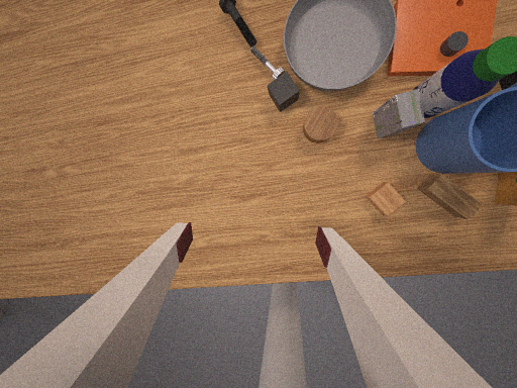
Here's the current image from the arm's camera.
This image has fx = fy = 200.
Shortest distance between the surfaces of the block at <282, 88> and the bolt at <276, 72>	0.6 cm
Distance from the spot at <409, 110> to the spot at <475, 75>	5.2 cm
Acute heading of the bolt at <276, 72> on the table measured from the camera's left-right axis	46°
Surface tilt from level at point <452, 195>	0°
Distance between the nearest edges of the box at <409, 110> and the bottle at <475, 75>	2.2 cm
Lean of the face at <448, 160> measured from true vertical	0°
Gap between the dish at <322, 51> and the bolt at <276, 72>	0.9 cm
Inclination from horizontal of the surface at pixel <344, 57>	0°
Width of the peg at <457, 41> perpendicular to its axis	2.2 cm
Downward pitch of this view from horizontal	81°
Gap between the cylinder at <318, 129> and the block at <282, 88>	2.8 cm
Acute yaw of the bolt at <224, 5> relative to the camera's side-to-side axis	58°
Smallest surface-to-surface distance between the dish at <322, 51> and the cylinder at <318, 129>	2.0 cm
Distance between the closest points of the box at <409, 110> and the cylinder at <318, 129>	5.1 cm
